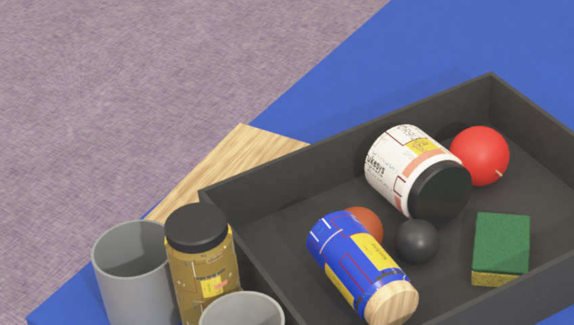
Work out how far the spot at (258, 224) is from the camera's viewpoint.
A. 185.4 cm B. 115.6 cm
B. 115.6 cm
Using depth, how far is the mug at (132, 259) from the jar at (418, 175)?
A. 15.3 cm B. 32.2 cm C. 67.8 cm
B. 32.2 cm
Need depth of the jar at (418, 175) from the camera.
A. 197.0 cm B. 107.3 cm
B. 107.3 cm
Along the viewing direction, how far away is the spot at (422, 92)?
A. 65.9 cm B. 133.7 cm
B. 133.7 cm
